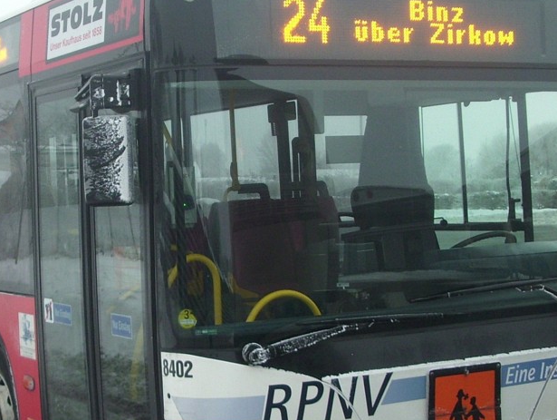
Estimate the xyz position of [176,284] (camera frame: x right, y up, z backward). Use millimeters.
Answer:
(-472, -343, -5059)

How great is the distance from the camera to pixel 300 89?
5344mm

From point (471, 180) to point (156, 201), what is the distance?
175 centimetres

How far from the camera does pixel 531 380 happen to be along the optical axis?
5669 mm

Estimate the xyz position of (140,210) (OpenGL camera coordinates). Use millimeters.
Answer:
(-661, -4, -5259)

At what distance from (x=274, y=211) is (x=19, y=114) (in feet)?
7.70

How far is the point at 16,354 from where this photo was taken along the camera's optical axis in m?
6.85

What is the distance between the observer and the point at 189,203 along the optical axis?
509cm

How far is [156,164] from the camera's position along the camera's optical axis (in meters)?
5.13

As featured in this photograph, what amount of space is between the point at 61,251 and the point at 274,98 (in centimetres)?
174

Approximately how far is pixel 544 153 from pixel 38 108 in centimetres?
291

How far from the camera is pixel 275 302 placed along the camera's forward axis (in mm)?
5140

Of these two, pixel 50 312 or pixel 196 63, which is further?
pixel 50 312

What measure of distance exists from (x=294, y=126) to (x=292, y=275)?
28.2 inches

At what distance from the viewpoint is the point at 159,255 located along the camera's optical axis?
5116mm

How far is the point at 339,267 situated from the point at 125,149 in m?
1.17

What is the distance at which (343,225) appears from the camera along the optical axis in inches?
210

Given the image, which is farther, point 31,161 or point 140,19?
point 31,161

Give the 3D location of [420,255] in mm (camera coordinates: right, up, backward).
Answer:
(695, -223, -5492)

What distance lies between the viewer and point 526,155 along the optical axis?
19.7 ft
